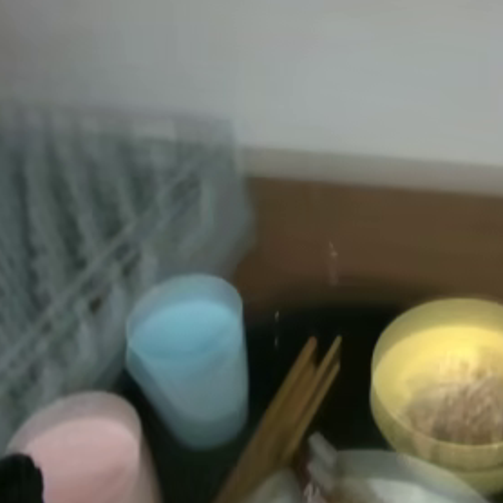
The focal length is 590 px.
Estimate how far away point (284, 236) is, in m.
0.594
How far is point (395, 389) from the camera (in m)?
0.408
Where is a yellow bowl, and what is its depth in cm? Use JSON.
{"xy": [455, 328], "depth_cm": 42.6}
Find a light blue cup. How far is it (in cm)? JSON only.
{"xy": [185, 322], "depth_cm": 41.8}
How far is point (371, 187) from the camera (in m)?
0.644
